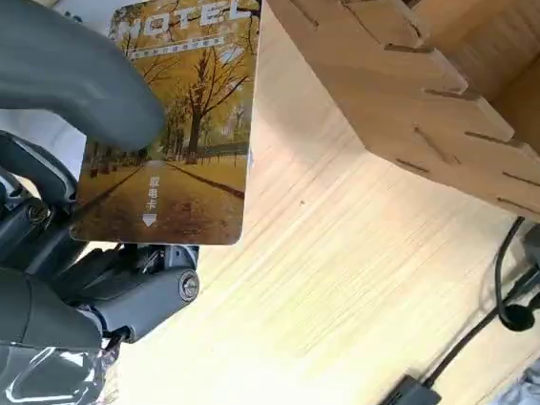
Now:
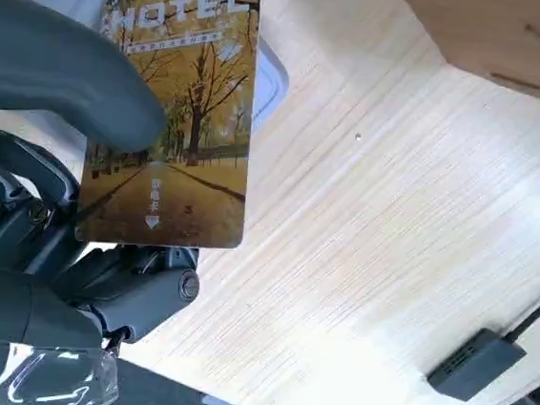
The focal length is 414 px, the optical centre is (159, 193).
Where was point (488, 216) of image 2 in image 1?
[403, 273]
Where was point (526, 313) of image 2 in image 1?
[438, 360]
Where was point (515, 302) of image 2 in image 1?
[429, 351]
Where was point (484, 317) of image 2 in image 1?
[406, 365]
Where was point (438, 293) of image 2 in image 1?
[368, 342]
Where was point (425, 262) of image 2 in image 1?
[357, 312]
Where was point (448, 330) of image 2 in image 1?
[379, 377]
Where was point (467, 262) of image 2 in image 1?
[389, 313]
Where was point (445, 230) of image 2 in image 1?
[371, 285]
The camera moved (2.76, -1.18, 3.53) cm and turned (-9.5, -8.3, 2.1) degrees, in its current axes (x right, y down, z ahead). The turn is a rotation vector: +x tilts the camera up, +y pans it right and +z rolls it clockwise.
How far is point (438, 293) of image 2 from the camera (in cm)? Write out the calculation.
Match in image 1: (368, 342)
Lens distortion: small
Without the rotation = (368, 342) rotated by (9.5, 8.3, -2.1) degrees = (442, 269)
Disparity in y = 269 - 293 = -24 px
Pixels from centre = 269 - 193 = 76 px
Depth = (focal length * move down - pixels from centre * move ahead) / disparity = (414 * (-1.18) - 76 * 3.53) / (-24) = (-488.52 - 268.28) / (-24) = -756.8 / (-24) = 31.5 cm
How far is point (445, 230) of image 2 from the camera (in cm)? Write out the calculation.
Match in image 1: (371, 285)
Lens distortion: small
Without the rotation = (371, 285) rotated by (9.5, 8.3, -2.1) degrees = (450, 210)
Disparity in y = 210 - 230 = -20 px
Pixels from centre = 210 - 193 = 17 px
Depth = (focal length * move down - pixels from centre * move ahead) / disparity = (414 * (-1.18) - 17 * 3.53) / (-20) = (-488.52 - 60.01) / (-20) = -548.53 / (-20) = 27.4 cm
